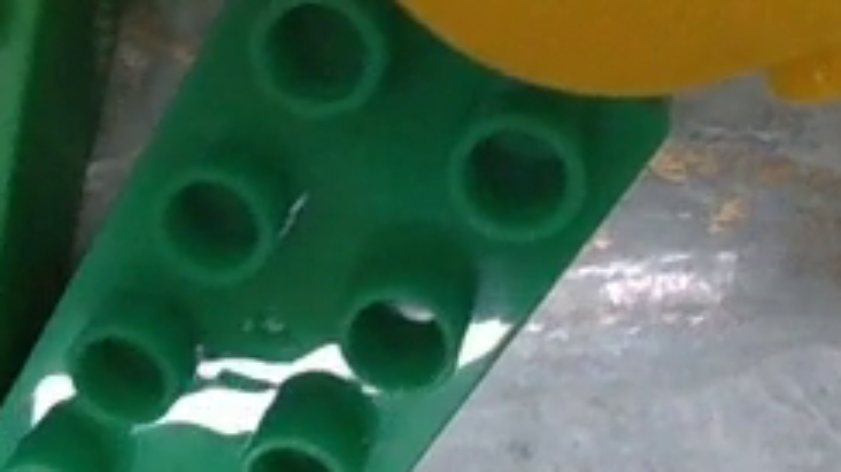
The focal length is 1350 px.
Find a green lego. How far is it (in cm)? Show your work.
Location: (353, 208)
Edges: (128, 184), (462, 398)
Span in pixels = √((462 − 128)² + (398 − 184)²) = 397 px
True span ≈ 3.1 cm
Depth = focal length × true span / span in pixels = 1350 × 3.1 / 397 = 10.5 cm
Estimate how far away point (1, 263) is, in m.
0.112
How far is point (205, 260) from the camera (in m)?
0.102
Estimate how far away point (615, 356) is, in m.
0.122
